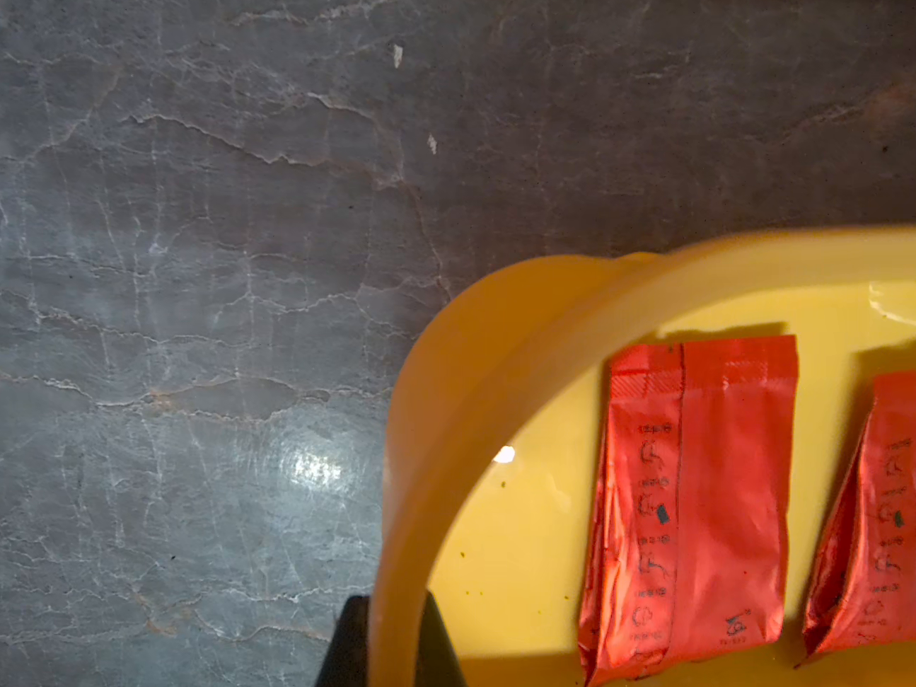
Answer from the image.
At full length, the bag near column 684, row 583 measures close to four inches.
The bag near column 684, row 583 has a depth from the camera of five inches.
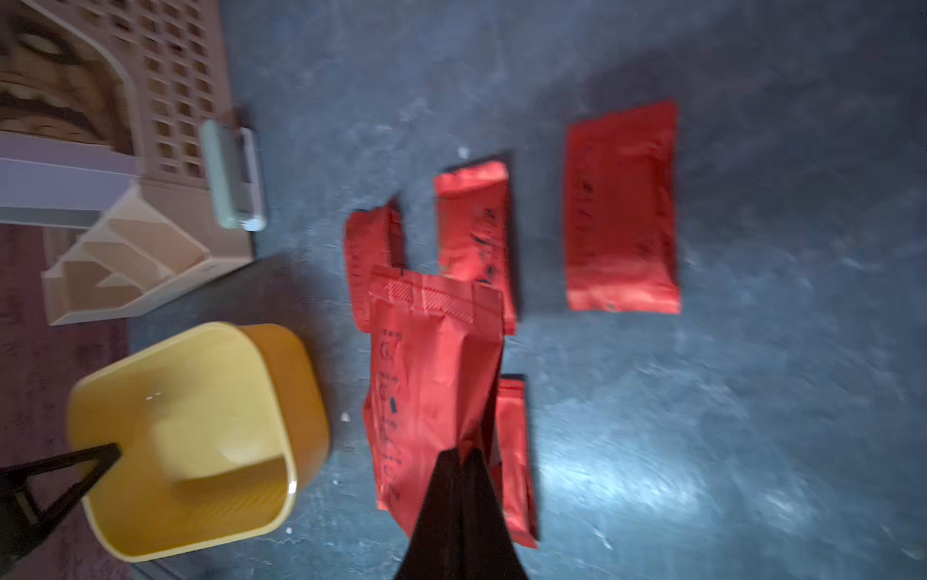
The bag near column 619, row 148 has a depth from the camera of seven inches.
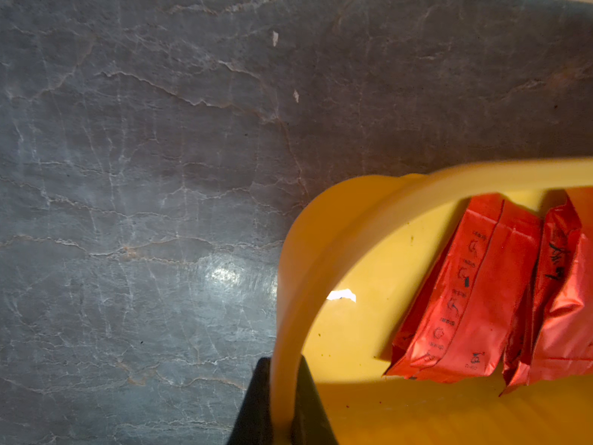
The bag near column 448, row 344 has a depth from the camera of five inches.
